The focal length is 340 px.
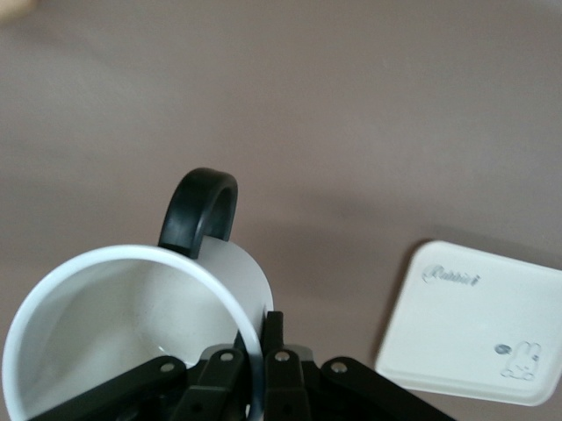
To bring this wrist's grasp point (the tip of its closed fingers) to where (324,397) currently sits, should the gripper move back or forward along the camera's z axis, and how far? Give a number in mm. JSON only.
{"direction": "back", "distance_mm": 57}

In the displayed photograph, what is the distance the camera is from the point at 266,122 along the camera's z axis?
398mm

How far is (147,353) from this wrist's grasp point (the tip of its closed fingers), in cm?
6.8

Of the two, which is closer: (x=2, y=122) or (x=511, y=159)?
(x=2, y=122)

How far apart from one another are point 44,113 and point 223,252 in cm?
33.3

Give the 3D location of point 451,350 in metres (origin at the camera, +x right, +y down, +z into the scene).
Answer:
(0.248, 0.201, 0.498)

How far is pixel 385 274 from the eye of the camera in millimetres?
460

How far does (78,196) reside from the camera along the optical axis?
38.3cm

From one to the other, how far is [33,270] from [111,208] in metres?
0.116

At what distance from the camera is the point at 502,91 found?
434 mm

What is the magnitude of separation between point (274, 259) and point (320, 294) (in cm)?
8.0

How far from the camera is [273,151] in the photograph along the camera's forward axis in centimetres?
40.6

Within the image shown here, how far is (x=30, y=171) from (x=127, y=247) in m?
0.340

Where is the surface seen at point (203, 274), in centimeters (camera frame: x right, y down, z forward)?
(-2.9, 2.2, 12.4)

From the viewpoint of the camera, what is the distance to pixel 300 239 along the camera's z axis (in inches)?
17.03

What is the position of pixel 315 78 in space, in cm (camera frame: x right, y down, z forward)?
(3.7, -15.9, 39.6)

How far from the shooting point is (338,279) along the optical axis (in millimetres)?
451

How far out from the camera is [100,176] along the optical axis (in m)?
0.383

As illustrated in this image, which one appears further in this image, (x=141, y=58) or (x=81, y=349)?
(x=141, y=58)

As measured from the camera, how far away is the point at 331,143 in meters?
0.414

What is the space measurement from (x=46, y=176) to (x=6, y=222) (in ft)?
0.226

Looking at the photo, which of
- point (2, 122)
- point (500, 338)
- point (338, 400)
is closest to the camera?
point (338, 400)

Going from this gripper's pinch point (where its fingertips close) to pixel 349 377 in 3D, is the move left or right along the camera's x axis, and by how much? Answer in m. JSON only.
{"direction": "right", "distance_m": 0.031}

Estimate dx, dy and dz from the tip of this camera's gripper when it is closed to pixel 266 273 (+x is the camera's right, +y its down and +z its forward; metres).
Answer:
(-0.012, 0.013, 0.270)

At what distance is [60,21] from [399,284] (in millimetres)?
504

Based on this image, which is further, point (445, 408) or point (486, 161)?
point (445, 408)

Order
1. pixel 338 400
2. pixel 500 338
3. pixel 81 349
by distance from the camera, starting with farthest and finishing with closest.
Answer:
pixel 500 338 → pixel 81 349 → pixel 338 400
